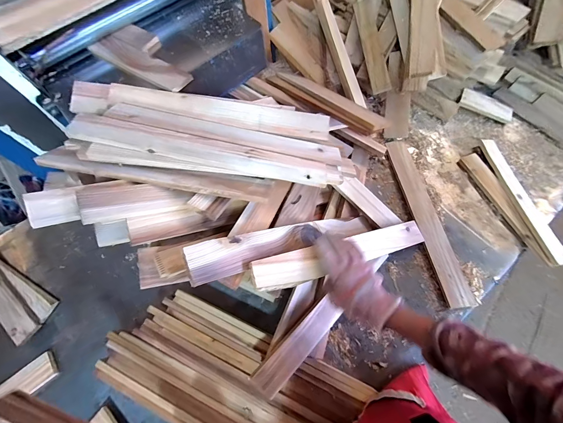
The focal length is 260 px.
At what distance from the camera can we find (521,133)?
823 millimetres

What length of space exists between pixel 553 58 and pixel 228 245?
44.57 inches

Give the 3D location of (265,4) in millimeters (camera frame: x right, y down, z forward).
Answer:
(-51, -649, 824)

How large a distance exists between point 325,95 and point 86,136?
621mm

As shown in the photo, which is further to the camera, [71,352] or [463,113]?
[463,113]

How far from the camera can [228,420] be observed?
53.3 cm

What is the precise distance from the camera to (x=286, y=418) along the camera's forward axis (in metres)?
0.525

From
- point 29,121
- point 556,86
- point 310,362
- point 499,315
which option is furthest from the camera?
point 499,315

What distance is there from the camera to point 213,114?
59.3 cm

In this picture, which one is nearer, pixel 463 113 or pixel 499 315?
pixel 463 113

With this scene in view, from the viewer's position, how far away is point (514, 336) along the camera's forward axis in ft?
3.825

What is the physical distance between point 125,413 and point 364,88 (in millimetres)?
1100

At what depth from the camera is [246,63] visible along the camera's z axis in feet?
2.415

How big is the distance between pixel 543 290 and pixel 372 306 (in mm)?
1361

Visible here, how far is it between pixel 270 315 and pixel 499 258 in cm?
60.6

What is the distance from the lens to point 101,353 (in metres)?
0.643

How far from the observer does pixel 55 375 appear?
24.33 inches

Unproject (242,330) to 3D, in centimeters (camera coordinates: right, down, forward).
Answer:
(-9.0, 27.1, 59.7)

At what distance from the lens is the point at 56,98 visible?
2.029 ft

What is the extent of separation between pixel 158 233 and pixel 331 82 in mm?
705

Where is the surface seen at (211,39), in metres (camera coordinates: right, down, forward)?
(-0.182, -0.446, 0.681)

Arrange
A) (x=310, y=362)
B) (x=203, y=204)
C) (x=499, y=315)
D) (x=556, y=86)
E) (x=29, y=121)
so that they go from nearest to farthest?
(x=203, y=204) → (x=310, y=362) → (x=29, y=121) → (x=556, y=86) → (x=499, y=315)
